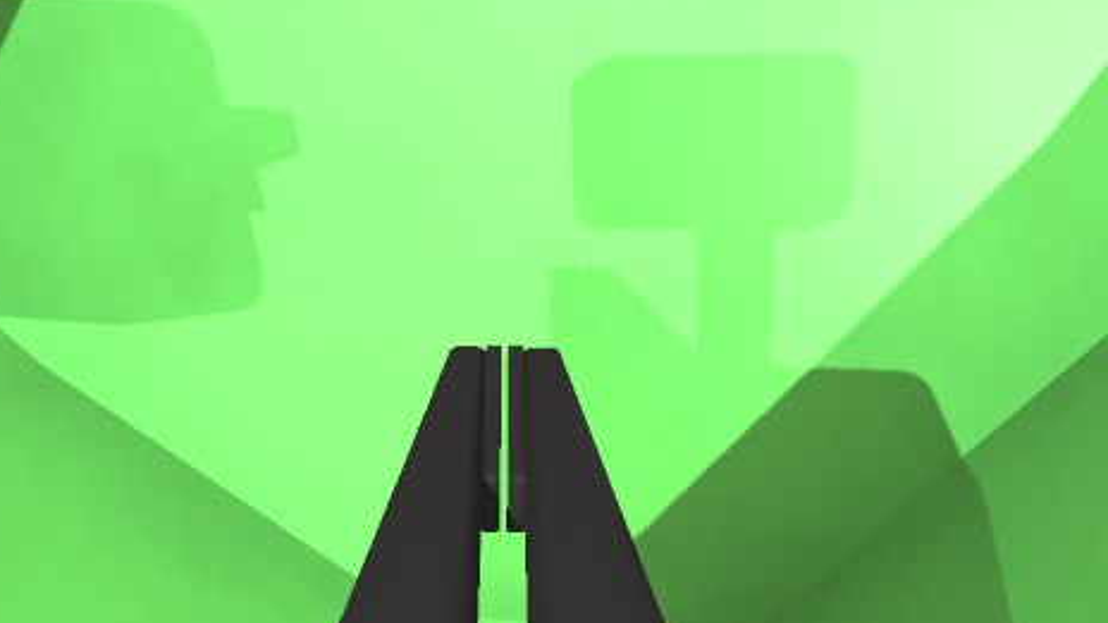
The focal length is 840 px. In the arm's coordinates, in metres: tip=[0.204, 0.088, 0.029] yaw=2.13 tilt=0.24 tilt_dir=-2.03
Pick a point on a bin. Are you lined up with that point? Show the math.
Bin: pixel (505, 146)
Going straight down, the gripper lands at: (553, 194)
Gap right in the image: about -0.011 m
Gap up in the image: about 0.011 m
Image right, in the arm's axes = (cos(yaw), sin(yaw)) = (cos(2.13), sin(2.13)) = (-0.531, 0.848)
Image up, in the arm's axes = (-sin(yaw), cos(yaw)) = (-0.848, -0.531)
Move = gap right * image right + gap up * image up = -0.011 * (-0.531, 0.848) + 0.011 * (-0.848, -0.531) = (-0.003, -0.015) m
Target = tip + move = (0.204, 0.088) + (-0.003, -0.015) = (0.201, 0.073) m
Distance to move = sqrt((-0.003)^2 + (-0.015)^2) = 0.015 m
Lined up (within 0.02 m)? 0.015 < 0.02, so yes
